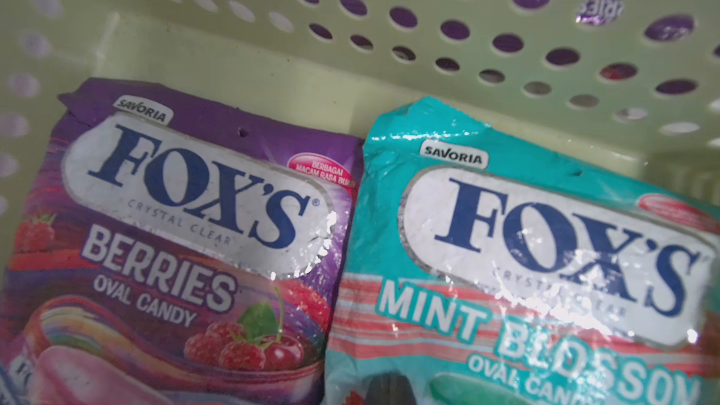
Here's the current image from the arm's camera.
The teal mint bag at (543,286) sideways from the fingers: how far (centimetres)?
right 5.3 centimetres

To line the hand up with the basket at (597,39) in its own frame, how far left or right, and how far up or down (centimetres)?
right 5.9 centimetres and up 9.0 centimetres

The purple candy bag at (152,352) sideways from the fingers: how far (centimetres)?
left 8.0 centimetres

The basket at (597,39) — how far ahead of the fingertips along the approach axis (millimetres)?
27 millimetres

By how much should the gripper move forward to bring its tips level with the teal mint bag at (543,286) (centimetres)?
1.0 centimetres

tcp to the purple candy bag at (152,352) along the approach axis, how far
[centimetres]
1.3 centimetres

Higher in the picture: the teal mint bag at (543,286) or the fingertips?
the teal mint bag at (543,286)

